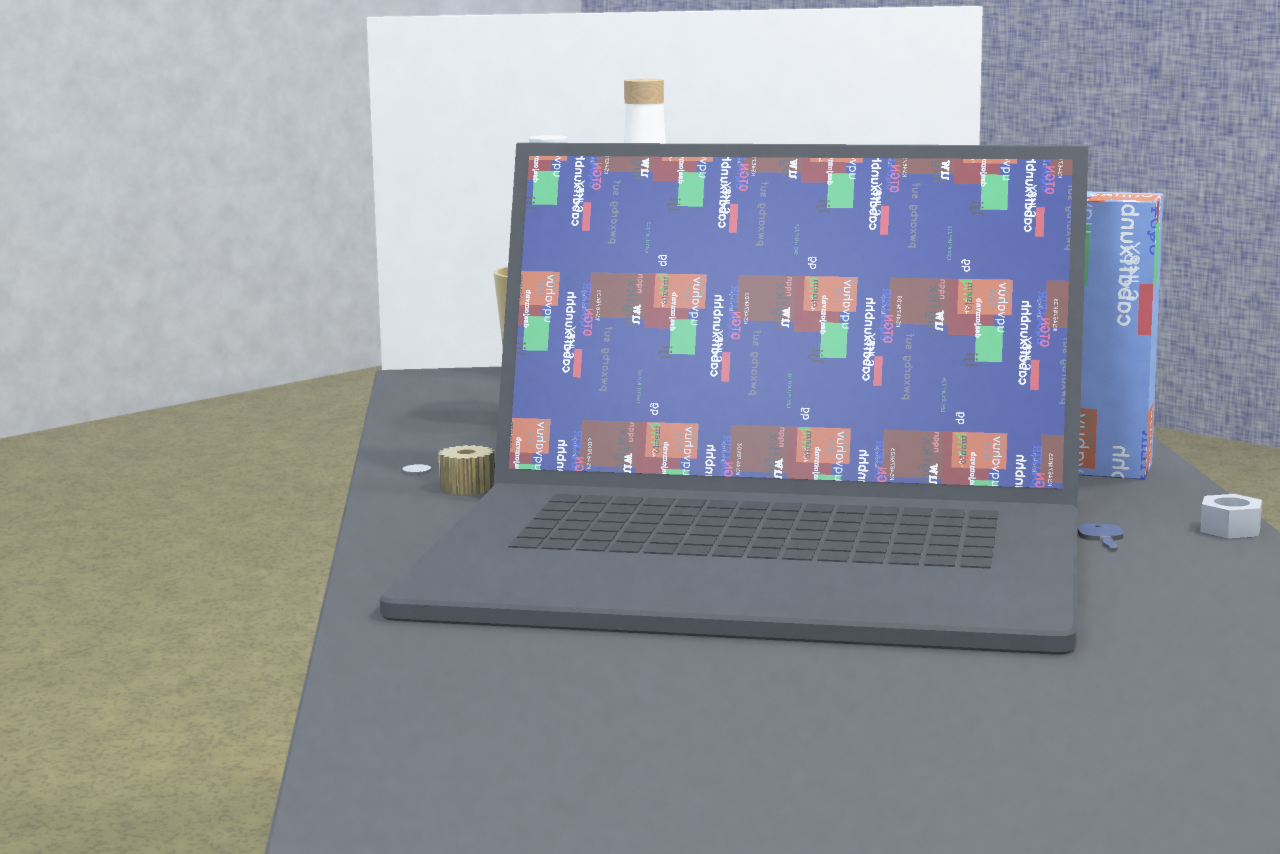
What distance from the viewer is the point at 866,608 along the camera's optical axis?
3.490 feet

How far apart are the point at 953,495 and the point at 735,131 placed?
2.589 feet

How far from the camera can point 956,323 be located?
1.272 metres

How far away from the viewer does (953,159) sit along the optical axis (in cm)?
128.6

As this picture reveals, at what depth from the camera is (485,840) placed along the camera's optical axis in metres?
0.830

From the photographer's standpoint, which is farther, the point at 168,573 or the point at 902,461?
the point at 168,573

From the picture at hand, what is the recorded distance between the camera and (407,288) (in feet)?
6.521

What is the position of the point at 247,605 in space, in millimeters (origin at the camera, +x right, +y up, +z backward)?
(-687, -312, -3732)

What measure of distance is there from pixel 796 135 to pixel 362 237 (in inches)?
148.40

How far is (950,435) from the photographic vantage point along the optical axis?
4.146ft

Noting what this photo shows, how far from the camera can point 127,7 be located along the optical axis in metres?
5.048

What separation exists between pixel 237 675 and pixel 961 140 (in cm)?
180.3

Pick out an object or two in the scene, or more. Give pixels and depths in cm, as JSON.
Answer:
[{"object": "gear", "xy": [466, 470], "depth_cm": 132.8}, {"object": "laptop", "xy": [783, 398], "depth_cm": 128.6}]

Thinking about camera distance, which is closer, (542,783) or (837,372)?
(542,783)

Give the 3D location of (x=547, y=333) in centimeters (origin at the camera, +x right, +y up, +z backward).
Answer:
(-5.7, 5.8, -131.9)

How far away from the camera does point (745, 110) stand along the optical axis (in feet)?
6.472

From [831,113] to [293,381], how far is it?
3.739 m

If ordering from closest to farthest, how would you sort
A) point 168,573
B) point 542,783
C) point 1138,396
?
point 542,783 → point 1138,396 → point 168,573
